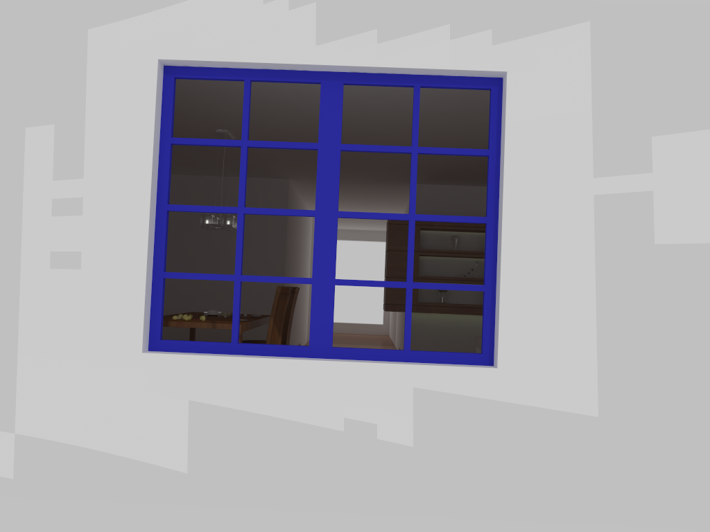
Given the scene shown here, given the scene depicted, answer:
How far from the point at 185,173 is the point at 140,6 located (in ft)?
17.2

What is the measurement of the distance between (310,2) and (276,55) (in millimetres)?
311

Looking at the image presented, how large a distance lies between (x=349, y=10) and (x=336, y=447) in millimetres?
2113

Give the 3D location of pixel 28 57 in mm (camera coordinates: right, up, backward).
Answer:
(-1602, 1021, -3013)

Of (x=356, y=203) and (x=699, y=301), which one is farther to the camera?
(x=356, y=203)

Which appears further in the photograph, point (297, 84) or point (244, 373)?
point (297, 84)

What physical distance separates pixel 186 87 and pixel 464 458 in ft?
10.8

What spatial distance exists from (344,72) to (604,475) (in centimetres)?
232

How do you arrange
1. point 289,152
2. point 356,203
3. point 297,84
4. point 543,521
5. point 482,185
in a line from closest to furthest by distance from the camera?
point 543,521, point 297,84, point 289,152, point 482,185, point 356,203

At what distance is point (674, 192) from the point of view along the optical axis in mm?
2941

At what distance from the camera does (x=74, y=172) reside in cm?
299

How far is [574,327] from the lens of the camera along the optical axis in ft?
9.59

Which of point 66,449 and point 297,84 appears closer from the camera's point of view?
point 66,449

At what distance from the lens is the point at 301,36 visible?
3.00 m

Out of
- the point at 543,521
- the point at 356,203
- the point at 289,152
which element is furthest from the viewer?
the point at 356,203

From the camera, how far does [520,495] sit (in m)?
2.90

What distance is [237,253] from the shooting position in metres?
3.04

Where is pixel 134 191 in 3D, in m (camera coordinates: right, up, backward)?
(-1.07, 0.36, -2.98)

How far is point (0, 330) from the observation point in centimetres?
296

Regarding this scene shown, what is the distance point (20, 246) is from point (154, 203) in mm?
670

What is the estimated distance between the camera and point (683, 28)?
2.97 metres

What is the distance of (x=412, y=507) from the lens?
114 inches

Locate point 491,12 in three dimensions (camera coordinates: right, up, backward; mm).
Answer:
(666, 1236, -2990)
